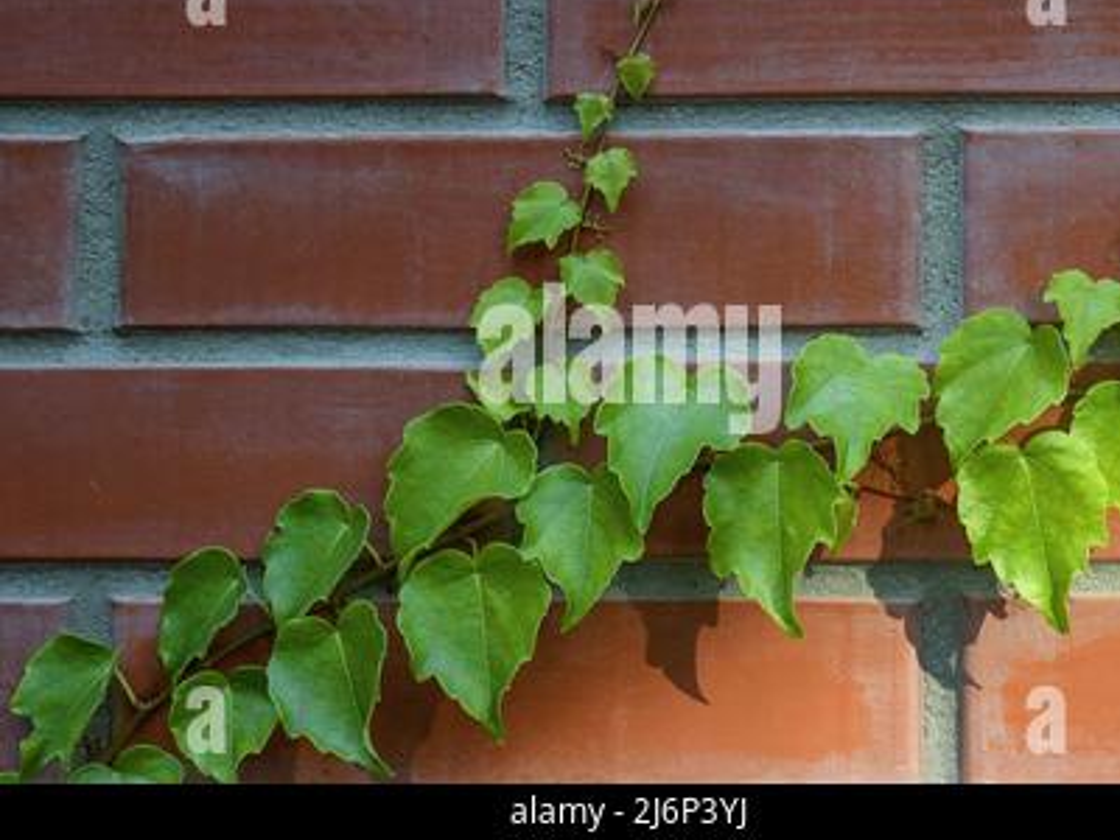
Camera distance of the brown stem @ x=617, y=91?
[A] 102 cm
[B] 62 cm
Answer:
B
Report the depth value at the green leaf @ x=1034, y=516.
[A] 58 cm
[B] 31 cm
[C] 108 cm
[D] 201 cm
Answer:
A
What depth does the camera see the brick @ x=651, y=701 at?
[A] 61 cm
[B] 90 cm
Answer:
A
